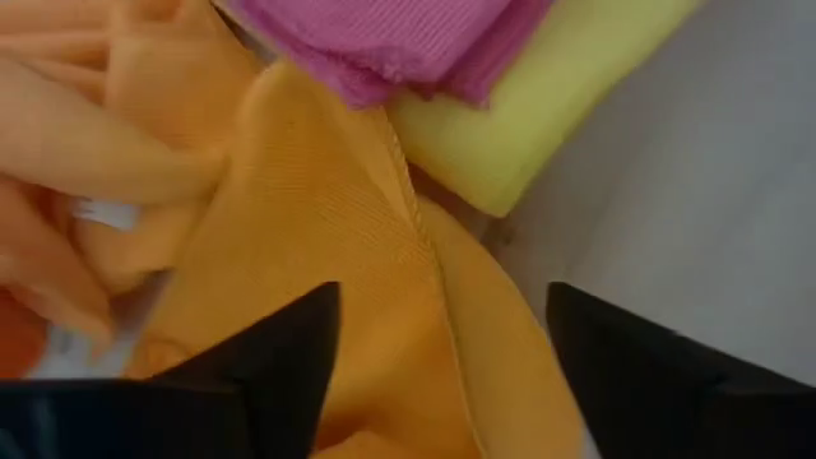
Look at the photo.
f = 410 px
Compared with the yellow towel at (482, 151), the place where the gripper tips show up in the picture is lower.
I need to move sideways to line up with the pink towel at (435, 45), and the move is 0.004m to the left.
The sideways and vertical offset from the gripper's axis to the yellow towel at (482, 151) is 0.010m to the right and 0.037m up.
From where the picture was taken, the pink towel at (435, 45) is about 0.110m away.
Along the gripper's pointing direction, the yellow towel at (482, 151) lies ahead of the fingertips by 0.021m.
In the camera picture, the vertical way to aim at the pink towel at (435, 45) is up.
